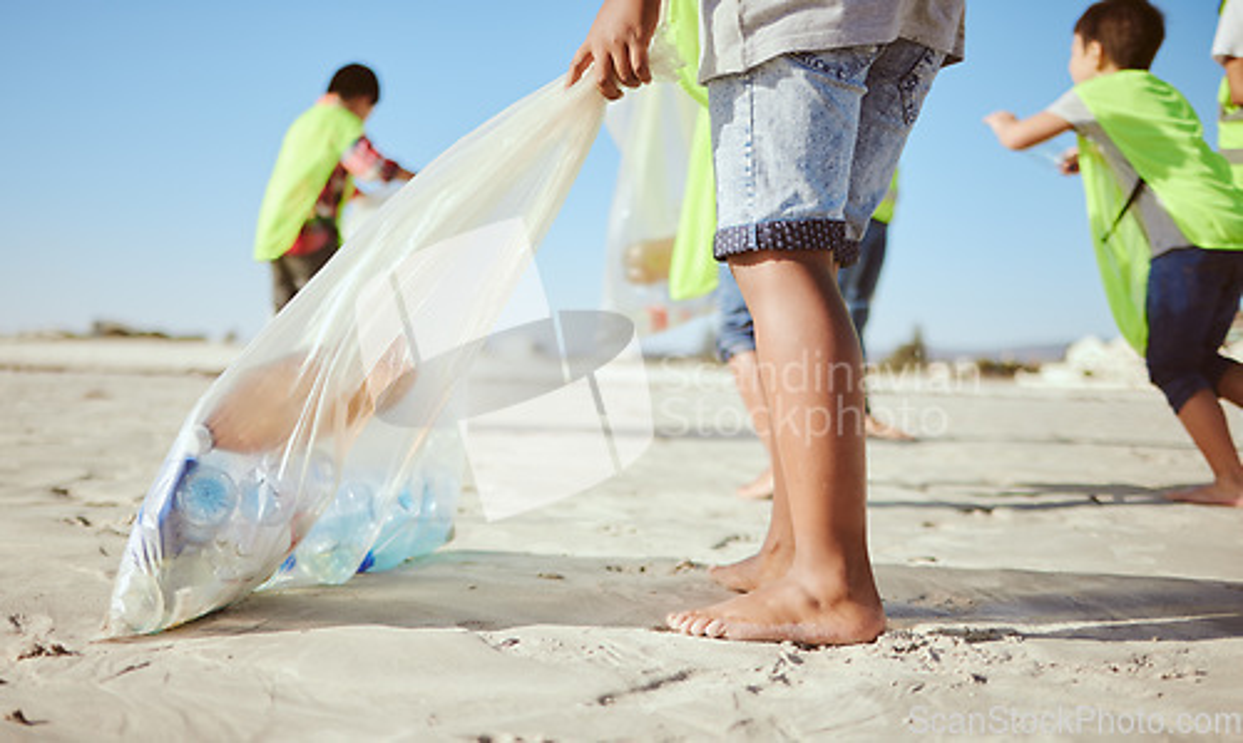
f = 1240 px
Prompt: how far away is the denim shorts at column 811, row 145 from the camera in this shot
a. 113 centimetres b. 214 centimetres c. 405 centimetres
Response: a

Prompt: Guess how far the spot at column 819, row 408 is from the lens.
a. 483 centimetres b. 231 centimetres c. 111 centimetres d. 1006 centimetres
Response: c

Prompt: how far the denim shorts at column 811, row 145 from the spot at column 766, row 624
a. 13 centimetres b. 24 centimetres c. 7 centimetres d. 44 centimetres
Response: d

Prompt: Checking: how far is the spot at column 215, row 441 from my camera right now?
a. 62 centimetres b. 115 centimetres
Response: b

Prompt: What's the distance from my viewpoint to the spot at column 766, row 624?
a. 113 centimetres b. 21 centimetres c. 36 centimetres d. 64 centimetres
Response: a

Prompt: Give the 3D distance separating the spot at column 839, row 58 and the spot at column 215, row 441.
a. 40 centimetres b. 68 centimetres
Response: b

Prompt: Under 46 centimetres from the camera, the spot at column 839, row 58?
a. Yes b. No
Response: b

